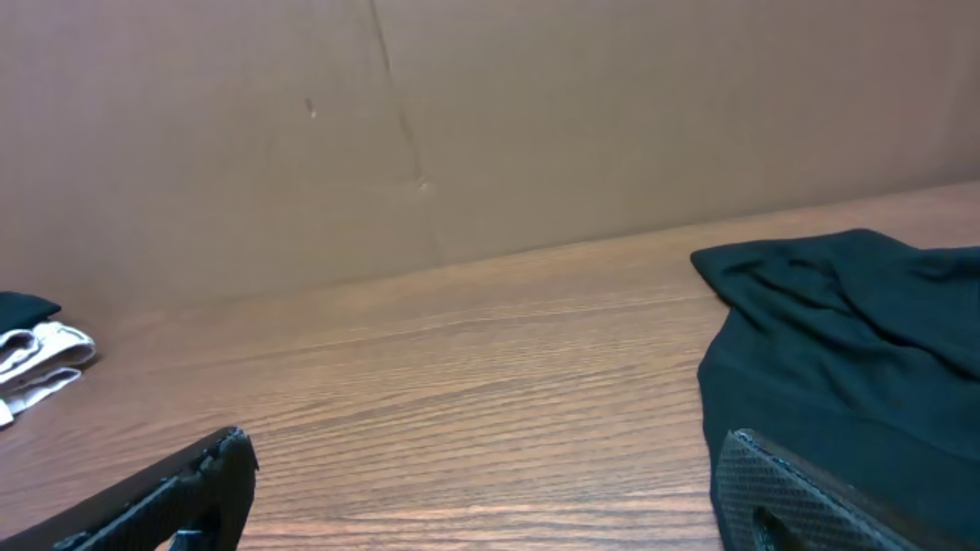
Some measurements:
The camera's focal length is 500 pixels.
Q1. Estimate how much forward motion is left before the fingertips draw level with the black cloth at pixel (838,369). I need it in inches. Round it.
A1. 8 in

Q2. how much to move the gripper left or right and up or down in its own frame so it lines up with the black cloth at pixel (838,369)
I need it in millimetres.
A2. 239 mm right, 128 mm down

